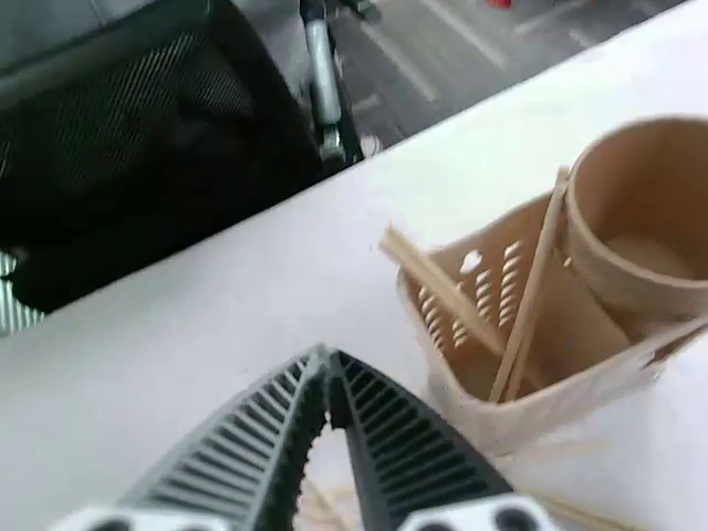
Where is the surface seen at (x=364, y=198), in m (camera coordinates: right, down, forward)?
(0.017, -0.047, 0.384)

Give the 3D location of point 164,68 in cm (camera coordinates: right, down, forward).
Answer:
(-13.7, -14.7, 38.9)

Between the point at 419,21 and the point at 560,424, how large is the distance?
5.239 feet

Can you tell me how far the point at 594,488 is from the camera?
281 millimetres

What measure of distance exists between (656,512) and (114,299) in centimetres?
37.2

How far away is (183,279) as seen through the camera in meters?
0.37

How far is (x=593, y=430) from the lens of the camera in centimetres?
29.2

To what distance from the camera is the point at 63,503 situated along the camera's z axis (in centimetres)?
32.9

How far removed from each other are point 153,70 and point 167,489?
374 mm

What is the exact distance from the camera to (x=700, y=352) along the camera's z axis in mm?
297

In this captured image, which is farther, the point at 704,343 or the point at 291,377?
the point at 704,343

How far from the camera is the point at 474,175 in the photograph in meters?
0.40

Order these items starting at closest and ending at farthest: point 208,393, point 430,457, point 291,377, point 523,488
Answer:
point 430,457 < point 291,377 < point 523,488 < point 208,393

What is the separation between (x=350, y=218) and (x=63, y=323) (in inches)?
8.91

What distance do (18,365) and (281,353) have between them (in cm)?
19.7

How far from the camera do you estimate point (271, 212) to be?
38.4cm

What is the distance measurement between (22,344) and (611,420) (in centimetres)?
40.1

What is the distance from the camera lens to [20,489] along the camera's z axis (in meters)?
0.34

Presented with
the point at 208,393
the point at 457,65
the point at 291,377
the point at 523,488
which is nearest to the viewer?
the point at 291,377

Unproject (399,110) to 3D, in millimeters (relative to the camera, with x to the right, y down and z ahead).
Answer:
(170, -441, 1486)

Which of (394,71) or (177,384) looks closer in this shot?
(177,384)

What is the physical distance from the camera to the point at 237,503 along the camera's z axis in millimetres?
80

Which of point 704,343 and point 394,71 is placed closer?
point 704,343
